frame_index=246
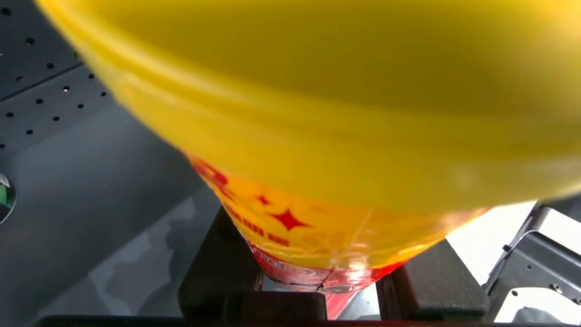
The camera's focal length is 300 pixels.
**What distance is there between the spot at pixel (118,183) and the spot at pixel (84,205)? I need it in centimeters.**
About 3.2 centimetres, straight-line.

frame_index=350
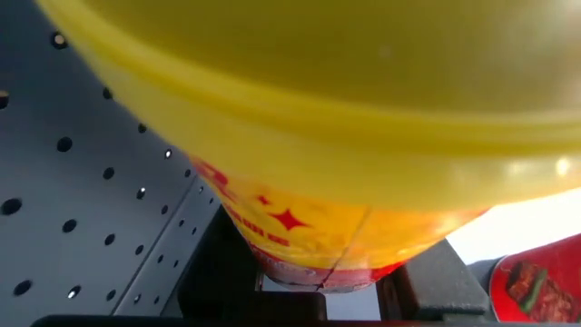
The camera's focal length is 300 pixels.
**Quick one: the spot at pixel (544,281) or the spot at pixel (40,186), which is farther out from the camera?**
The spot at pixel (544,281) is the farther one.

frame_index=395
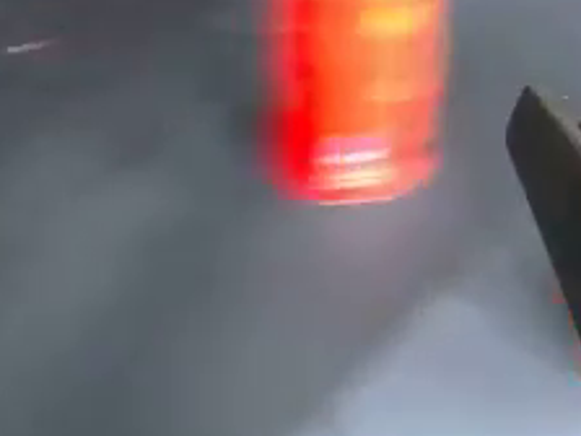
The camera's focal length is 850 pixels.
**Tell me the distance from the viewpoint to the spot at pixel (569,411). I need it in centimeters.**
Its depth is about 33.7 centimetres.

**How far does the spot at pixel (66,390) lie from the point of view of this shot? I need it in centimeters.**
The depth is 33.6 centimetres.

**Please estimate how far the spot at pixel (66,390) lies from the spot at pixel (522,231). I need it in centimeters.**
approx 20.2 centimetres

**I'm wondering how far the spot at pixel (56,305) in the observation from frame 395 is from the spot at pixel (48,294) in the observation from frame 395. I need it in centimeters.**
I get 0.6 centimetres.

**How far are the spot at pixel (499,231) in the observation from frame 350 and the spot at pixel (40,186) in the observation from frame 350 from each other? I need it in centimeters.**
Estimated: 27.1 centimetres.

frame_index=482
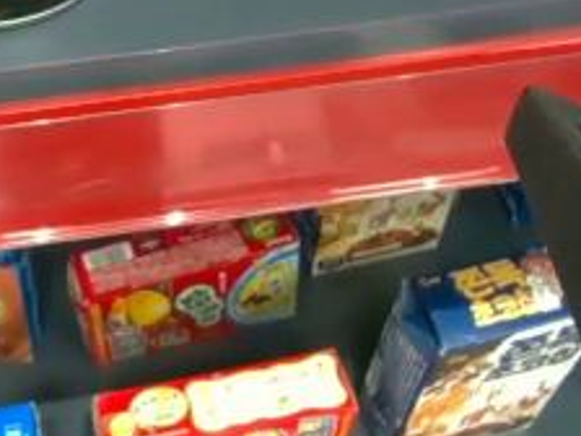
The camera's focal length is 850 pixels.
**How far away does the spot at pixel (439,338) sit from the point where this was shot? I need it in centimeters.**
Maybe 47.7 centimetres.

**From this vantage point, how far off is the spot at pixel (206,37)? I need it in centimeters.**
Close to 20.8 centimetres.

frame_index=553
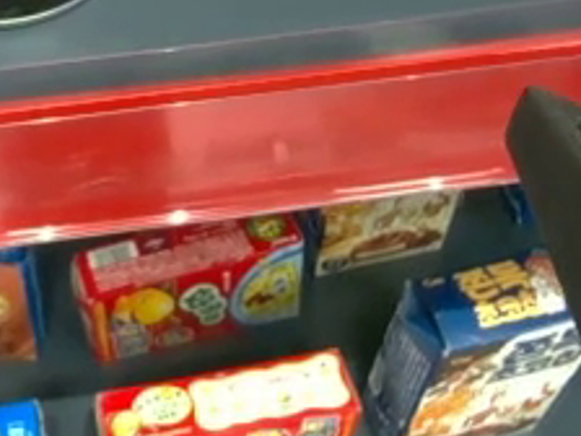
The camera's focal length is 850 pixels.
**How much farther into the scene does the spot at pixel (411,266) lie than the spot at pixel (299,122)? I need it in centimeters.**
The gap is 43.9 centimetres.

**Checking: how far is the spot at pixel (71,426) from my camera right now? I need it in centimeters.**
I'd estimate 56.3 centimetres.

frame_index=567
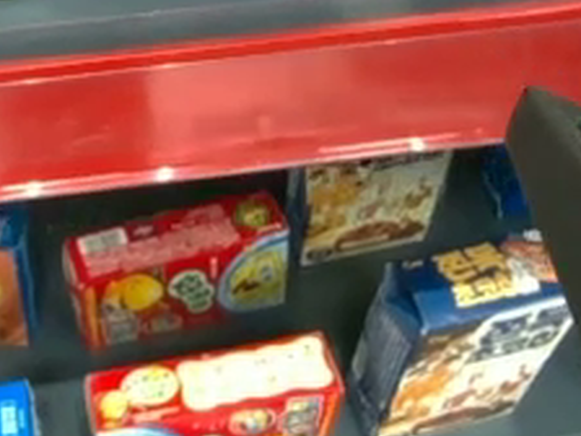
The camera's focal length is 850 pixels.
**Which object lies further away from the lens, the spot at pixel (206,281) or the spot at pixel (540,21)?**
Probably the spot at pixel (206,281).

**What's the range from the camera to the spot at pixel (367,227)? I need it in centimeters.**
65.1 centimetres, roughly.

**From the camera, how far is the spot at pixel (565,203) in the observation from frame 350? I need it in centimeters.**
Close to 22.7 centimetres.

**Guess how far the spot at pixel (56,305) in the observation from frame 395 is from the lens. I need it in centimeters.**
About 35.5 centimetres.

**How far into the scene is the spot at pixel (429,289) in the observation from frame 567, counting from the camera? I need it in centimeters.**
The depth is 49.8 centimetres.

